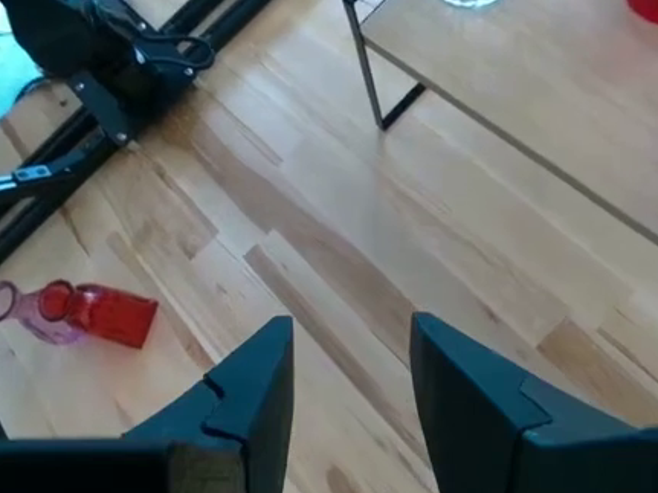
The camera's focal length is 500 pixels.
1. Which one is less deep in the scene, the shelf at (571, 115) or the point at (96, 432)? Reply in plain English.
When the shelf at (571, 115) and the point at (96, 432) are compared by distance to the camera, the closer is the shelf at (571, 115).
